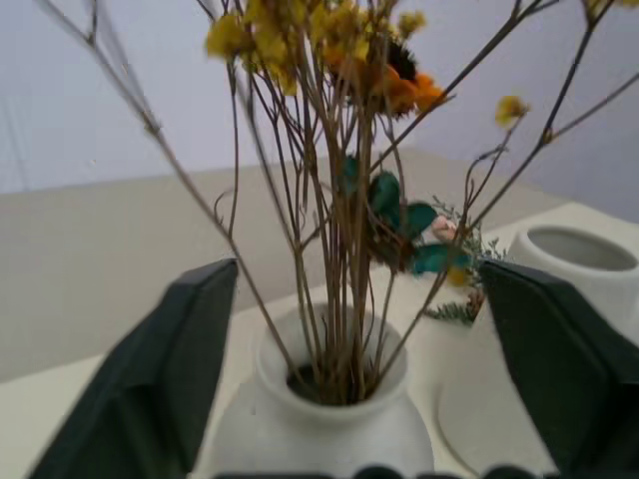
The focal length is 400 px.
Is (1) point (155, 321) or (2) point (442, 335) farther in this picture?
(2) point (442, 335)

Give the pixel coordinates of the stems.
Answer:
(344, 299)

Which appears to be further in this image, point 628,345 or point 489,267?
point 489,267

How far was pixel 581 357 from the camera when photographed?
66 millimetres

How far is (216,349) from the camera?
8.6cm

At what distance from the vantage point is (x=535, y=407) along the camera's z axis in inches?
3.13

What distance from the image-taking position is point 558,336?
0.072 metres

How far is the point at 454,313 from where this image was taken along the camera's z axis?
0.362 m

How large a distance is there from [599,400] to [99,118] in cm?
61.9

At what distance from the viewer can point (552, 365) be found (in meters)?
0.074

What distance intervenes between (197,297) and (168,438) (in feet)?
0.082

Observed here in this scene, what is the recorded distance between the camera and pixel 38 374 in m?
0.277

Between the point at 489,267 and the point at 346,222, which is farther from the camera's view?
the point at 346,222

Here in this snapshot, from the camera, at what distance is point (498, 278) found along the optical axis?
95mm

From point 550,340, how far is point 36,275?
0.442 m

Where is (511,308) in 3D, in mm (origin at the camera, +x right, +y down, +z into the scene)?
(44, 15, 88)

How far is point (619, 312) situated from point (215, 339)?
18.8 cm

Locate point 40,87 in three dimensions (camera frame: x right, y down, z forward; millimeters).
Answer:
(-349, -194, 485)
